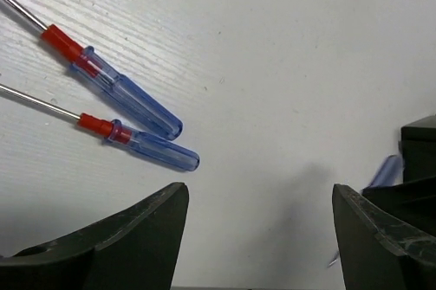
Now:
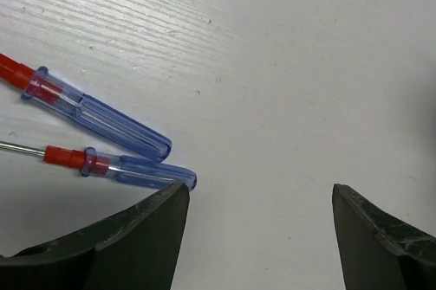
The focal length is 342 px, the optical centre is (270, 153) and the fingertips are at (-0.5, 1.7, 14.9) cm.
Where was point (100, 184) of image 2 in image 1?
[119, 154]
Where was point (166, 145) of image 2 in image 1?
[178, 125]
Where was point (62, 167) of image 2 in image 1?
[93, 132]
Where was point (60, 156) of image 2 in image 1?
[91, 122]
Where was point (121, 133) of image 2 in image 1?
[144, 110]
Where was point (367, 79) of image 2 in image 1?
[340, 98]
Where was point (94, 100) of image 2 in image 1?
[126, 80]
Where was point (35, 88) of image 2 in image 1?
[82, 62]
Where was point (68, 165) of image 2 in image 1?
[98, 131]
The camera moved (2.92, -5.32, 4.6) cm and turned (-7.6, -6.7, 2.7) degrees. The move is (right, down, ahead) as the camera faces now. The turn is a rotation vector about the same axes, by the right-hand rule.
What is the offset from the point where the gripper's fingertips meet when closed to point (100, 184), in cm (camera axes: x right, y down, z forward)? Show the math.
Match in image 1: (119, 154)
Lens distortion: small
Without the rotation = (119, 154) rotated by (7.6, 6.7, -2.7) degrees = (163, 115)
Parallax in y = 115 - 184 = -69 px
Pixels from centre = 115 - 153 = -38 px
Depth = (focal length * move down - pixels from centre * move ahead) / parallax = (342 * (-5.32) - (-38) * 4.6) / (-69) = (-1819.44 - (-174.8)) / (-69) = -1644.64 / (-69) = 23.8 cm
Right of the camera = (x - centre x) * depth / focal length = (100 - 270) * 23.8 / 342 = -11.8 cm
Down from the camera = (y - centre y) * depth / focal length = (184 - 153) * 23.8 / 342 = 2.2 cm
Offset = (right, down, depth) - fingertips = (-11.8, 2.2, 23.8) - (-0.5, 1.7, 14.9) = (-11.3, 0.5, 8.9) cm
If I closed now, would that point be between the fingertips? no
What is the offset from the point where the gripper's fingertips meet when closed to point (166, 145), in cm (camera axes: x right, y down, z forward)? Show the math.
Match in image 1: (178, 125)
Lens distortion: small
Without the rotation = (178, 125) rotated by (7.6, 6.7, -2.7) degrees = (216, 83)
Parallax in y = 83 - 145 = -62 px
Pixels from centre = 83 - 153 = -70 px
Depth = (focal length * move down - pixels from centre * move ahead) / parallax = (342 * (-5.32) - (-70) * 4.6) / (-62) = (-1819.44 - (-322)) / (-62) = -1497.44 / (-62) = 24.2 cm
Right of the camera = (x - centre x) * depth / focal length = (166 - 270) * 24.2 / 342 = -7.4 cm
Down from the camera = (y - centre y) * depth / focal length = (145 - 153) * 24.2 / 342 = -0.6 cm
Offset = (right, down, depth) - fingertips = (-7.4, -0.6, 24.2) - (-0.5, 1.7, 14.9) = (-6.9, -2.3, 9.3) cm
If I closed now, would that point be between the fingertips? no
